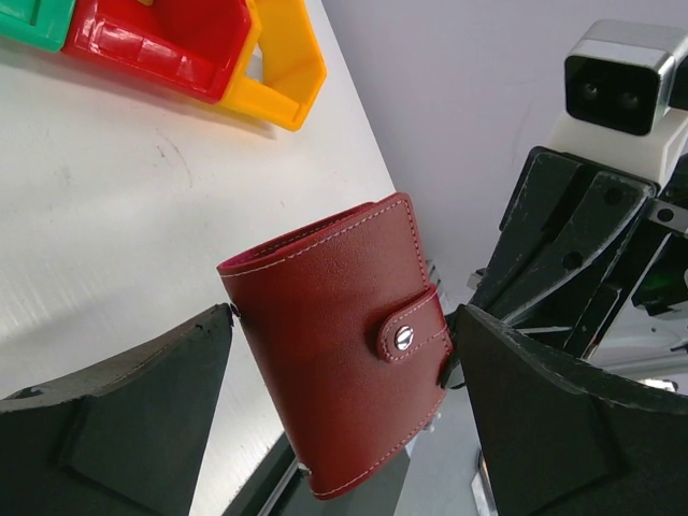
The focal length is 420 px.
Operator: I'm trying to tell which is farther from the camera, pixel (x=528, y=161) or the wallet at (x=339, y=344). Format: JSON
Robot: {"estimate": "pixel (x=528, y=161)"}
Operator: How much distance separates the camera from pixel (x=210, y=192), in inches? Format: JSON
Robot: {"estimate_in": 13.4}
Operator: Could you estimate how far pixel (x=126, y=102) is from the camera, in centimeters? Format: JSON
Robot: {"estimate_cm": 29.2}
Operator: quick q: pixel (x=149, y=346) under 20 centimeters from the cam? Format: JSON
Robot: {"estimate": true}
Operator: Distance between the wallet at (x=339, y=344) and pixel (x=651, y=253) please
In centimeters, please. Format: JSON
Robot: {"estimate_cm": 16.2}
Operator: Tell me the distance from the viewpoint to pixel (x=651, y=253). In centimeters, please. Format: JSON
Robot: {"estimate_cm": 20.2}
